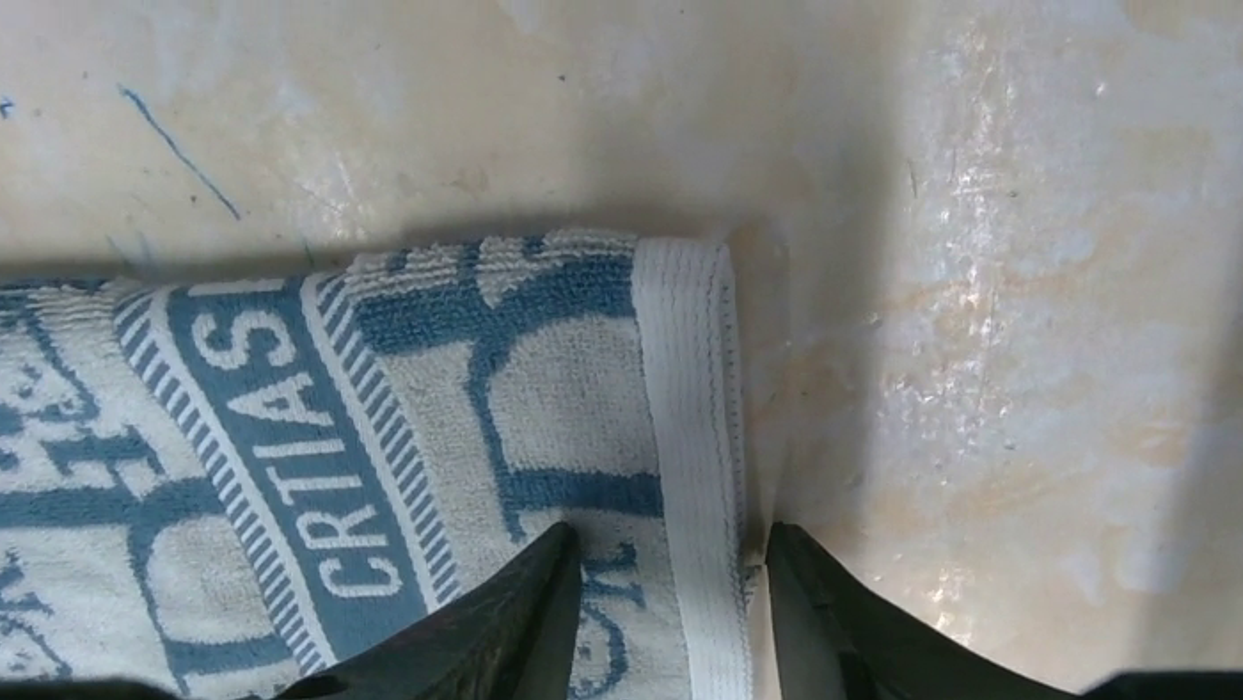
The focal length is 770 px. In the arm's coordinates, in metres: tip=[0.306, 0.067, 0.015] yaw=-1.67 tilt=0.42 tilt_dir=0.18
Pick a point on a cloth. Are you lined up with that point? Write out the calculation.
Cloth: pixel (261, 461)
Going straight down, the gripper lands at: (678, 537)
Gap right in the image ≈ -0.076 m
Gap up in the image ≈ 0.017 m
Image right, in the arm's axes = (cos(yaw), sin(yaw)) = (cos(-1.67), sin(-1.67)) = (-0.099, -0.995)
Image up, in the arm's axes = (-sin(yaw), cos(yaw)) = (0.995, -0.099)
Move = gap right * image right + gap up * image up = -0.076 * (-0.099, -0.995) + 0.017 * (0.995, -0.099) = (0.024, 0.074) m
Target = tip + move = (0.306, 0.067) + (0.024, 0.074) = (0.330, 0.141) m
Distance to move = sqrt(0.024^2 + 0.074^2) = 0.078 m
Lined up (within 0.02 m)? 0.078 >= 0.02, so no
